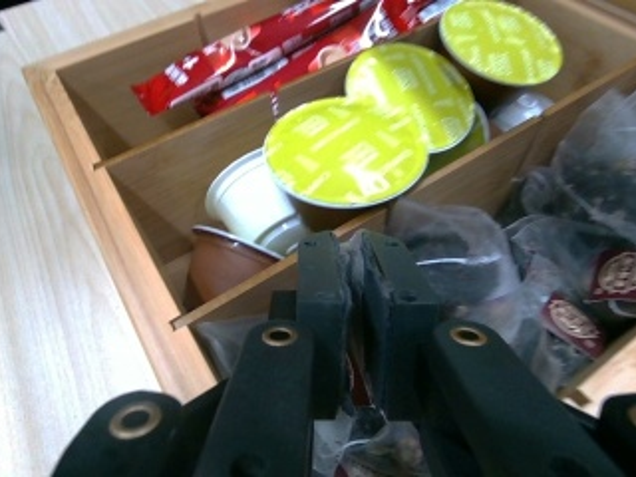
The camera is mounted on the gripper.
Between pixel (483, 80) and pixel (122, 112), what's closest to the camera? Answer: pixel (483, 80)
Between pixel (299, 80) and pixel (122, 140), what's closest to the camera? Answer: pixel (299, 80)
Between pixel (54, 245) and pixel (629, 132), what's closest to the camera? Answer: pixel (629, 132)
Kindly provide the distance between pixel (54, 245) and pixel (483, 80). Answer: about 21.8 cm
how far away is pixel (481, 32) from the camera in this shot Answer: about 18.1 cm
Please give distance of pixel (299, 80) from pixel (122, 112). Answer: about 9.6 cm
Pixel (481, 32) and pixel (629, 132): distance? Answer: about 7.4 cm
